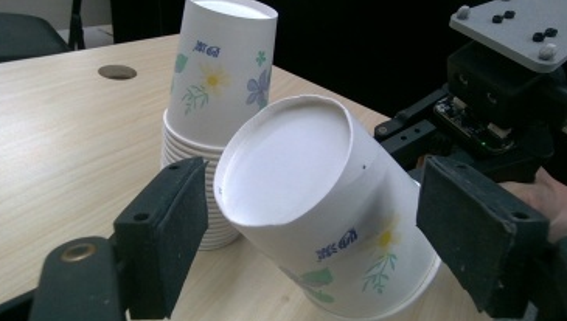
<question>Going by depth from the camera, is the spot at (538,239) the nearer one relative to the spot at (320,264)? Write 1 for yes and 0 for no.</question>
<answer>1</answer>
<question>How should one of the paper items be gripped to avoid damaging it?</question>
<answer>Gently, without squeezing hard.</answer>
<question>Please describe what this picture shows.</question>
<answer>White paper cups with floral prints, one tilted between black gripper fingers and others stacked upside down, are seen on a light wooden table.</answer>
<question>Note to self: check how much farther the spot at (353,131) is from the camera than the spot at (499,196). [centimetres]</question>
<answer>Depth difference is 3.6 centimetres.</answer>
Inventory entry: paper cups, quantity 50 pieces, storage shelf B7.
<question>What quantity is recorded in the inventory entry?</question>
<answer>50 pieces</answer>
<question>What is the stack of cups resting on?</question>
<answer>The stack is resting on the wooden table.</answer>
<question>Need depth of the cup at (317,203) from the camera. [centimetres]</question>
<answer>Close to 10.3 centimetres.</answer>
